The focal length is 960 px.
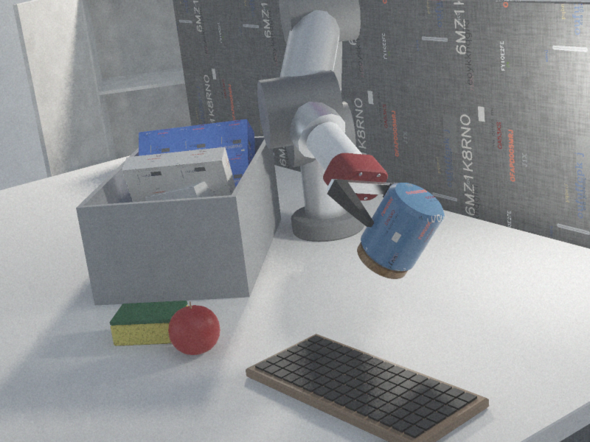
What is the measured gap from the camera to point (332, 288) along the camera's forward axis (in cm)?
154.3

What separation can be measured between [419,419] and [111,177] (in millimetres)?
797

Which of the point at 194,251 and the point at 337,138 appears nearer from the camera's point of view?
the point at 337,138

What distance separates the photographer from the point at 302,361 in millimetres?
1277

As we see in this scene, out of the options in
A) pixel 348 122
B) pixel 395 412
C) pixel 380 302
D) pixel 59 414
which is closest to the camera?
pixel 395 412

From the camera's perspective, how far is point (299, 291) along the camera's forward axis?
154.6cm

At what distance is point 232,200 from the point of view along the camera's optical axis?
1495 millimetres

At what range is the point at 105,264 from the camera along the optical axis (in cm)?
155.8

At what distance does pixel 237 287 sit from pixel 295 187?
0.59 metres

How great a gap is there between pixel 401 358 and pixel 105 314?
1.682 feet

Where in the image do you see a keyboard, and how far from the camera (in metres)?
(368, 390), 1.185 metres

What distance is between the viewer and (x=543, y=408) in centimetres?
113.2

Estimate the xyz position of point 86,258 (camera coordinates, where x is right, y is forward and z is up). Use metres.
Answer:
(-0.337, 1.559, -0.061)

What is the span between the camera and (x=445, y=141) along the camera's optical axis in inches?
72.26

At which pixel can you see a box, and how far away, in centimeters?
[178,172], 159.8 centimeters

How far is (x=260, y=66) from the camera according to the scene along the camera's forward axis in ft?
7.48

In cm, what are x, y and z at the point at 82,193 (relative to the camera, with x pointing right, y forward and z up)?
(-49.2, 223.9, 6.4)

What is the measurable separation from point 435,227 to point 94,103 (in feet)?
5.55

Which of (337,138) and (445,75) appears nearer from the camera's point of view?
(337,138)

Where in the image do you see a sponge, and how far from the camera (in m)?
(144, 323), 1.406 m

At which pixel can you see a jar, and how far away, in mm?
(400, 230), 1242 mm
